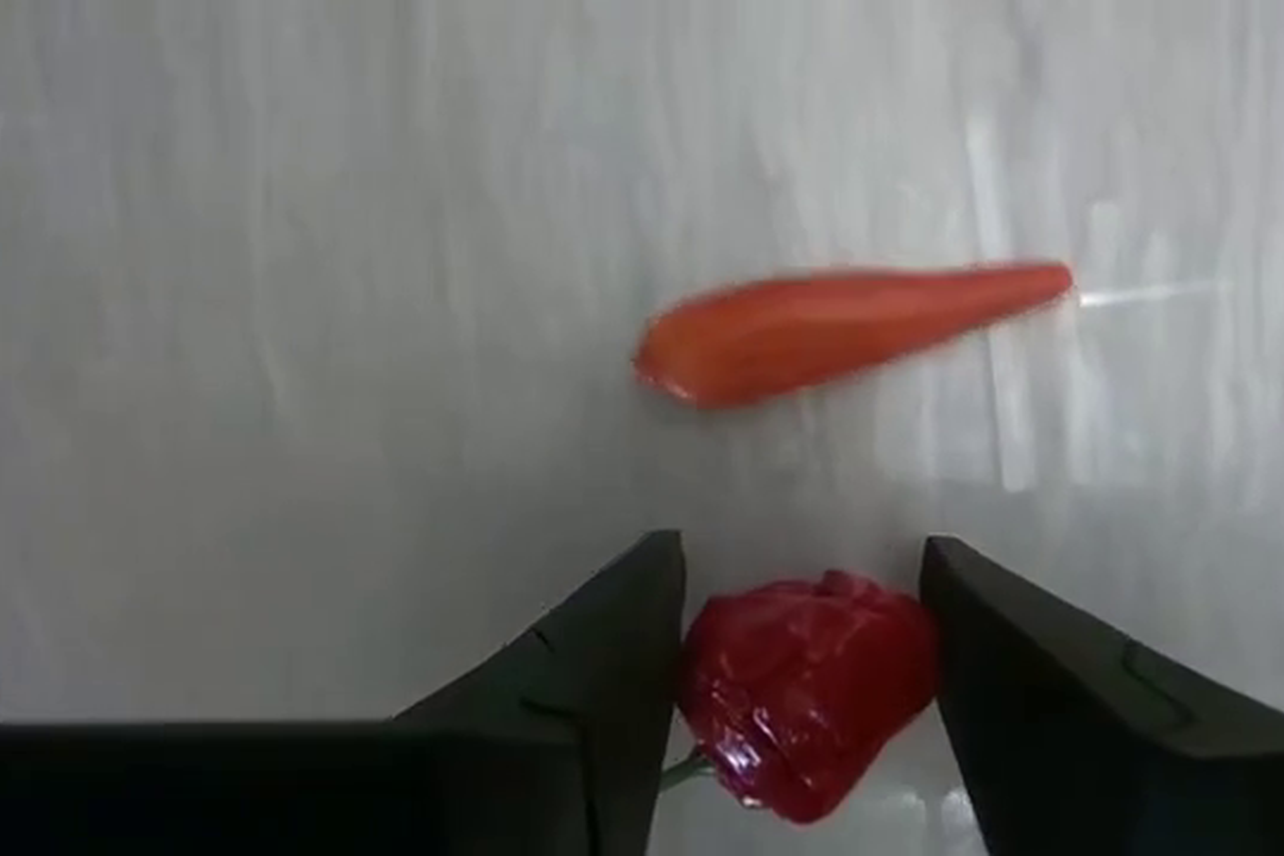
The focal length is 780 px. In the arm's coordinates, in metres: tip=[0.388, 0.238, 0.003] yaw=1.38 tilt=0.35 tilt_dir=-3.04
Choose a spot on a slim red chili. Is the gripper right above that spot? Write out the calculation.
Slim red chili: at (842, 329)
Spot straight below the gripper: (812, 562)
Error right in the picture ≈ 0.004 m
Error up in the picture ≈ 0.031 m
Picture right, in the arm's axes = (cos(yaw), sin(yaw)) = (cos(1.38), sin(1.38)) = (0.190, 0.982)
Picture up, in the arm's axes = (-sin(yaw), cos(yaw)) = (-0.982, 0.190)
Move = error right * picture right + error up * picture up = 0.004 * (0.190, 0.982) + 0.031 * (-0.982, 0.190) = (-0.030, 0.010) m
Target = tip + move = (0.388, 0.238) + (-0.030, 0.010) = (0.358, 0.248) m
Length of the move = sqrt((-0.030)^2 + 0.010^2) = 0.032 m
Lined up (within 0.02 m)? 0.032 >= 0.02, so no
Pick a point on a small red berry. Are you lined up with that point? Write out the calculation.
Small red berry: at (807, 693)
Spot straight below the gripper: (812, 562)
Error right in the picture ≈ 0.000 m
Error up in the picture ≈ -0.012 m
Picture right, in the arm's axes = (cos(yaw), sin(yaw)) = (cos(1.38), sin(1.38)) = (0.190, 0.982)
Picture up, in the arm's axes = (-sin(yaw), cos(yaw)) = (-0.982, 0.190)
Move = error right * picture right + error up * picture up = 0.000 * (0.190, 0.982) + (-0.012) * (-0.982, 0.190) = (0.012, -0.002) m
Target = tip + move = (0.388, 0.238) + (0.012, -0.002) = (0.400, 0.236) m
Length of the move = sqrt(0.012^2 + (-0.002)^2) = 0.012 m
Lined up (within 0.02 m)? 0.012 < 0.02, so yes
